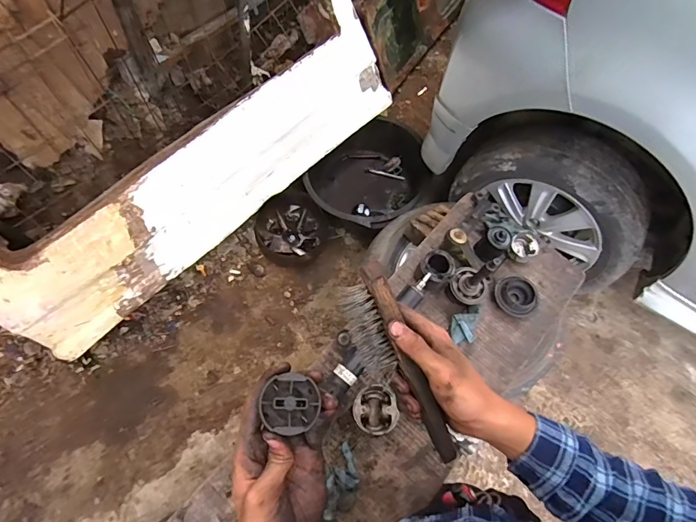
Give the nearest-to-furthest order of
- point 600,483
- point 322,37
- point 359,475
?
1. point 600,483
2. point 359,475
3. point 322,37

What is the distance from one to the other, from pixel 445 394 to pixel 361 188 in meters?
1.311

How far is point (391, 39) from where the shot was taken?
65.42 inches

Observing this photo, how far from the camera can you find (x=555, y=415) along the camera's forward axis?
4.589 ft

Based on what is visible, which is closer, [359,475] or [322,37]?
[359,475]

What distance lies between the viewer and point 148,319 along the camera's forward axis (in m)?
1.360

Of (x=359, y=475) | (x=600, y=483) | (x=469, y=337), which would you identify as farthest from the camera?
(x=469, y=337)

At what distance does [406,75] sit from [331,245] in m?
0.841

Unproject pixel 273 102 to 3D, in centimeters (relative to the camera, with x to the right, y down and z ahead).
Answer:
(-22.7, -48.2, 130.5)

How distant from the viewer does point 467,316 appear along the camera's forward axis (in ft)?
3.030

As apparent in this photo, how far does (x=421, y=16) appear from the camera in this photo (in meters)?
1.780

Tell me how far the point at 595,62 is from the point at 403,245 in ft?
2.024

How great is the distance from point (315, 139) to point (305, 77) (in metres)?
0.201

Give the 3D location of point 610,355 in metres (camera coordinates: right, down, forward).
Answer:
(0.911, 0.329, 1.489)

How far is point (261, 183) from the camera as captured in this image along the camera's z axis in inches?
53.89

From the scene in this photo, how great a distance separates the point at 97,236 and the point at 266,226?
0.548m

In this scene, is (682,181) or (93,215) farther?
(93,215)

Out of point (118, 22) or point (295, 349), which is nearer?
point (118, 22)

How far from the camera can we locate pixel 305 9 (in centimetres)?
141.8

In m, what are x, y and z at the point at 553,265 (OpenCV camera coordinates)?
(0.492, 0.010, 1.027)

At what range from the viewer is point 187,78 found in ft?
4.689

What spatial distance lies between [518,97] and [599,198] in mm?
331

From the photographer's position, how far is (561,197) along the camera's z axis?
3.973 ft
